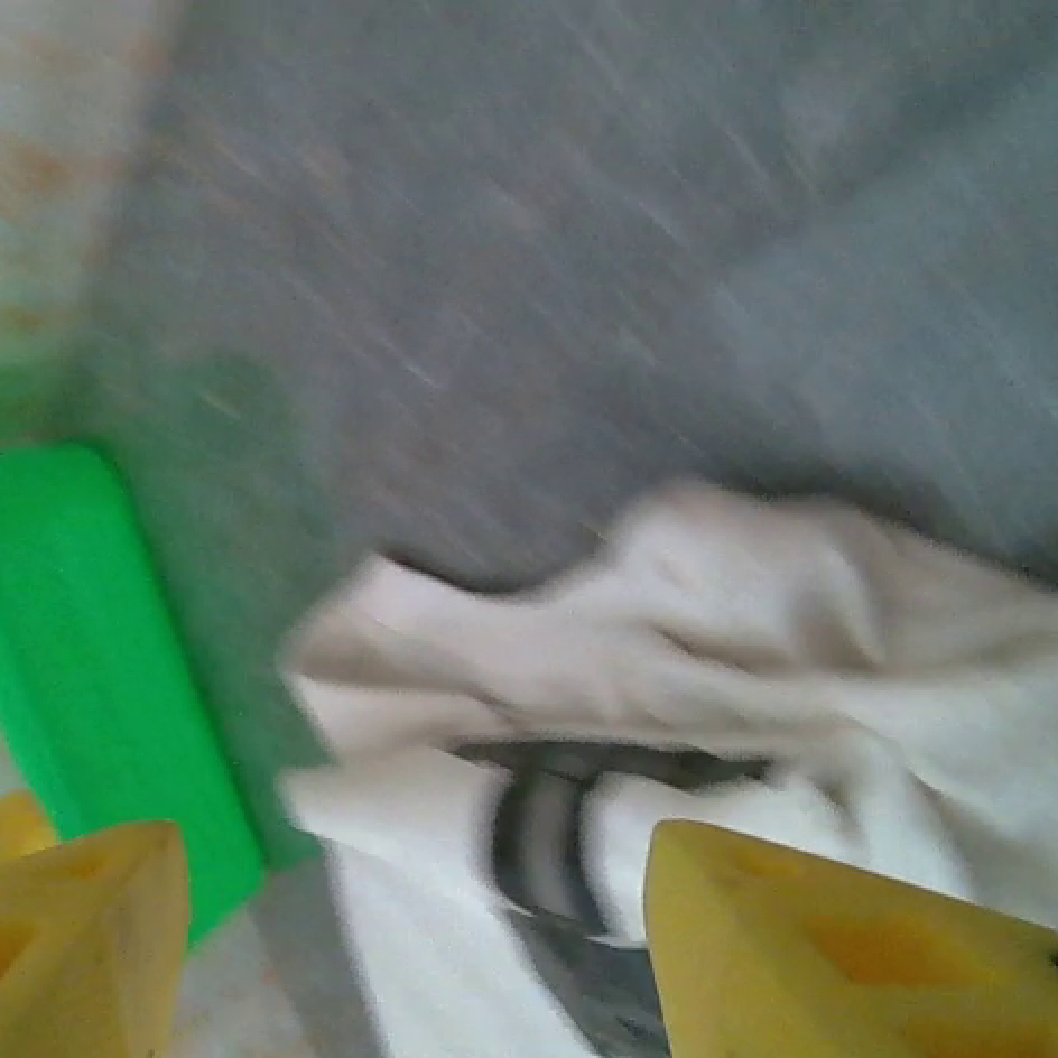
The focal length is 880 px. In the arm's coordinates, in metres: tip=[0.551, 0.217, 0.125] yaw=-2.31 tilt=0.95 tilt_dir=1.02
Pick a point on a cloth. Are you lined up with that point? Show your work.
Cloth: at (893, 704)
Spot straight below the gripper: (920, 533)
Offset right in the picture ≈ 0.012 m, after correcting for the viewing angle (in raw pixels, the point is left of the landing spot)
Offset up in the picture ≈ -0.020 m
Picture right, in the arm's axes = (cos(yaw), sin(yaw)) = (cos(-2.31), sin(-2.31)) = (-0.674, -0.739)
Picture up, in the arm's axes = (-sin(yaw), cos(yaw)) = (0.739, -0.674)
Move = offset right * picture right + offset up * picture up = 0.012 * (-0.674, -0.739) + (-0.020) * (0.739, -0.674) = (-0.023, 0.005) m
Goal = tip + move = (0.551, 0.217) + (-0.023, 0.005) = (0.528, 0.222) m
Distance to move = sqrt((-0.023)^2 + 0.005^2) = 0.024 m
Lined up (within 0.02 m)? 0.024 >= 0.02, so no
